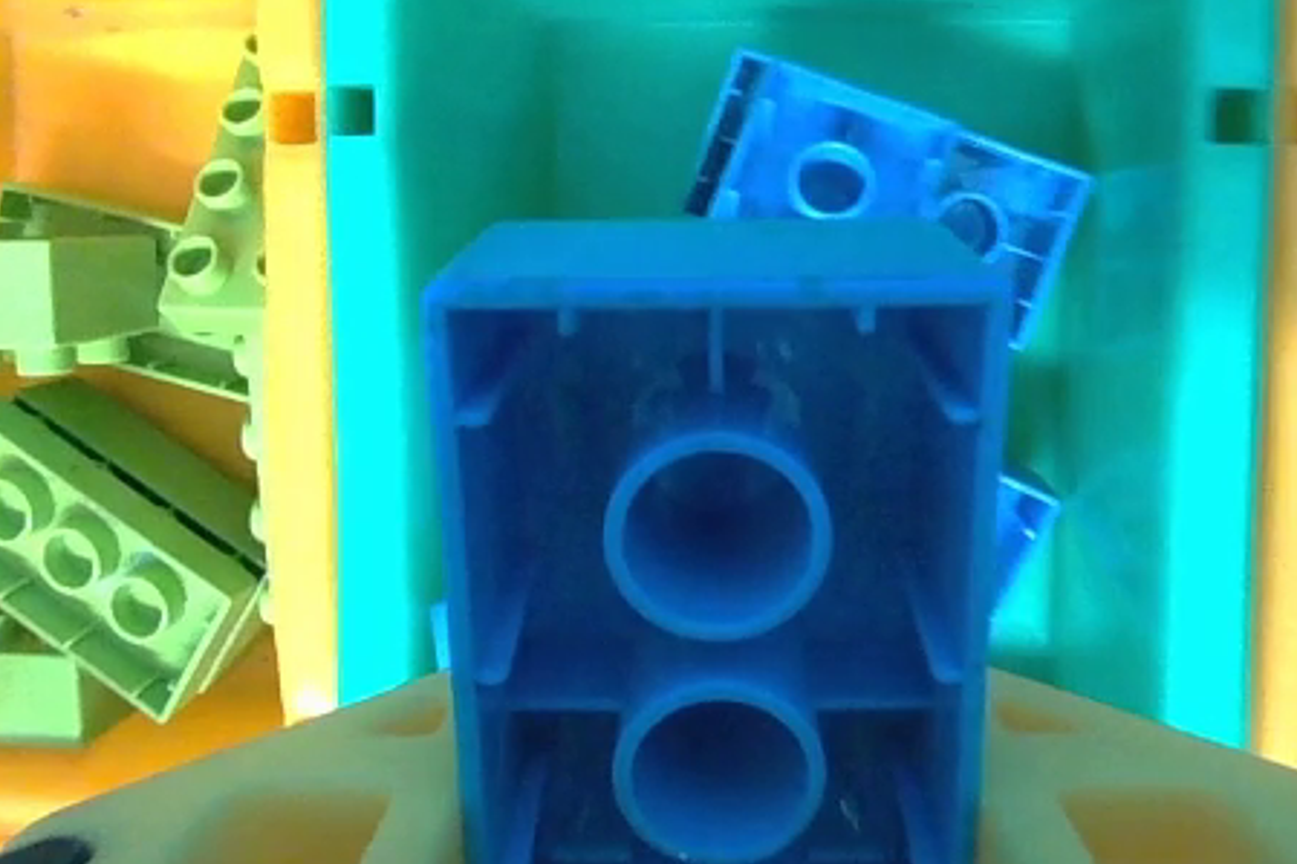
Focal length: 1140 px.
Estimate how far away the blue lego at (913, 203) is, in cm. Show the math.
True span ~ 6.1 cm
Endpoints: (711, 121), (1059, 263)
Apparent span = sqrt((1059 - 711)**2 + (263 - 121)**2) = 376 px
Depth = focal length * true span / apparent span = 1140 * 6.1 / 376 = 18.5 cm
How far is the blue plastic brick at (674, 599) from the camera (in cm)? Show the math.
True span ~ 3.2 cm
Endpoints: (449, 599), (989, 599)
Apparent span = 989 - 449 = 540 px
Depth = focal length * true span / apparent span = 1140 * 3.2 / 540 = 6.8 cm
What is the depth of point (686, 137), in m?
0.219
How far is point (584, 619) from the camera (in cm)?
7.8
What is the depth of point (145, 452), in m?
0.228
